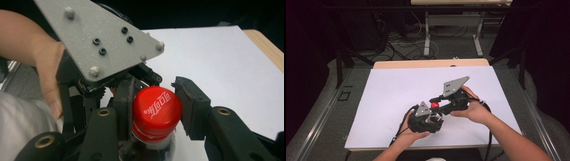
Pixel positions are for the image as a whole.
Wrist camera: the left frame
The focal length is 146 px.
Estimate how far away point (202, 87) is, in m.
0.36
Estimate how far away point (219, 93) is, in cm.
35.2
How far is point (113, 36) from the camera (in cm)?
9.5
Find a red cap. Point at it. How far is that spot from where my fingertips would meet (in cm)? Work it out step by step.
Where the fingertips would meet: pixel (153, 88), depth ~ 11.2 cm
Red cap: pixel (156, 109), depth ~ 8.4 cm
Ahead = object depth - fingertip depth = 8.4 - 11.2 = -2.8 cm
Right of the fingertips ~ 0.0 cm
Down from the fingertips ~ 1.0 cm
Straight-line distance = sqrt(ahead**2 + right**2 + down**2) = sqrt((-2.8)**2 + 0.0**2 + 1.0**2) = 3.0 cm
